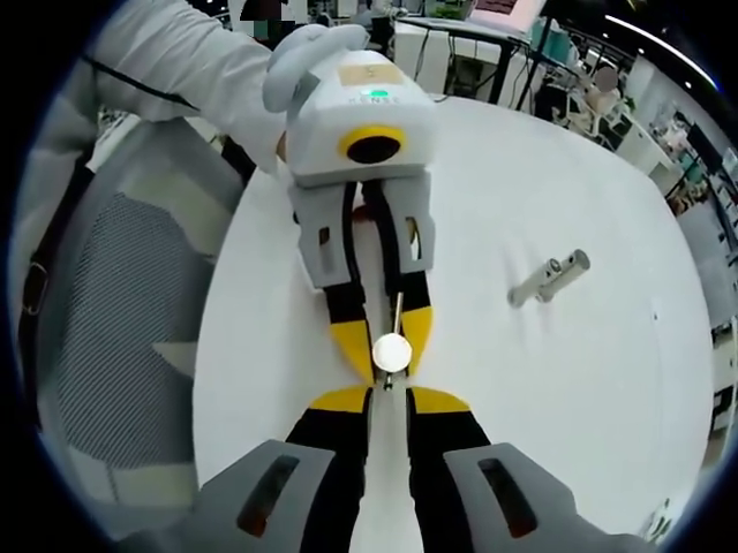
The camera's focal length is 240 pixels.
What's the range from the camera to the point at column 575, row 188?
The point at column 575, row 188 sits about 0.274 m away.

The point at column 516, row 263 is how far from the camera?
Around 0.210 m.

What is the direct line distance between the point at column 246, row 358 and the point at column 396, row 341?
About 0.132 m apart.

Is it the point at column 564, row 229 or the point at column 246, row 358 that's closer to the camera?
The point at column 246, row 358 is closer.

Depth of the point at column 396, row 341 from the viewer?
Somewhere near 0.117 m.

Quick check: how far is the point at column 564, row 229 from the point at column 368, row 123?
They're about 0.281 m apart.

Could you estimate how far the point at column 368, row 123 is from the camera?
Somewhere near 0.074 m.

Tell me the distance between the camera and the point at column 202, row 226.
Approximately 0.213 m.

